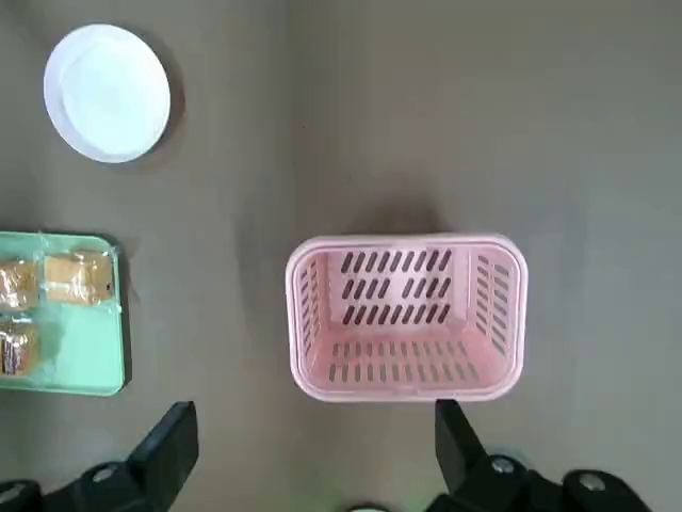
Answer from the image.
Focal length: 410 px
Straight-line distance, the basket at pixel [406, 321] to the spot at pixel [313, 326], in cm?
15.4 centimetres
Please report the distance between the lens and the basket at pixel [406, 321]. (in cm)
63.4 centimetres
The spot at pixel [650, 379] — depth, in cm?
62.5 centimetres
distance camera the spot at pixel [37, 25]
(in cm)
58.2 centimetres
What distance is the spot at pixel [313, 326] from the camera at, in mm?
565 millimetres
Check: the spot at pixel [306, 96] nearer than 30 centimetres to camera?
no
